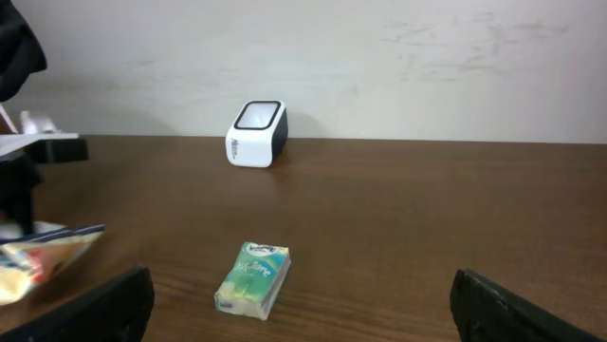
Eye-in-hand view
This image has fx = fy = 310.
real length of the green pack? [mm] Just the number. 71
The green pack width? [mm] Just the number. 50
